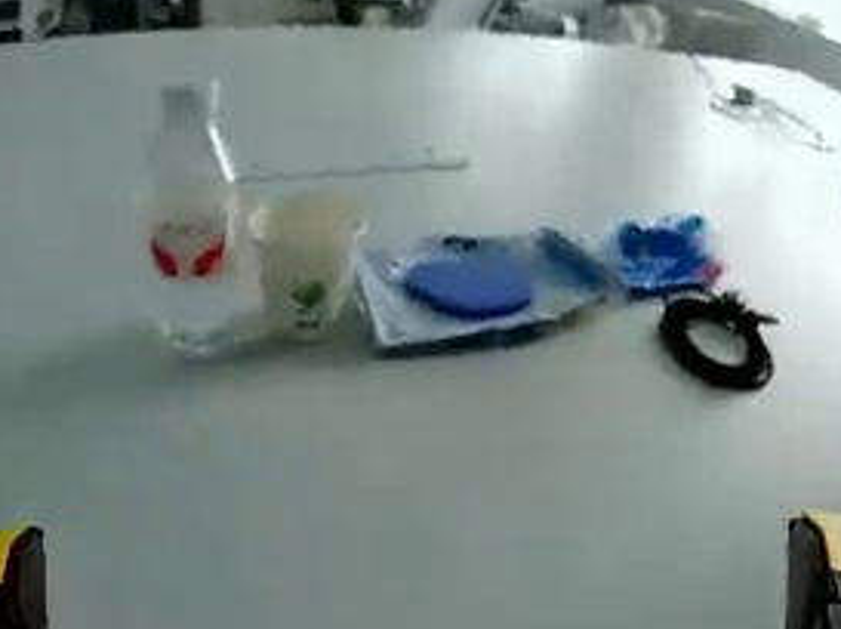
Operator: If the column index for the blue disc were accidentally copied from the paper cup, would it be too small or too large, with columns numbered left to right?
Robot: too small
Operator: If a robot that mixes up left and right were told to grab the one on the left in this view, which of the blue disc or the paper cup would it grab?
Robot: the blue disc
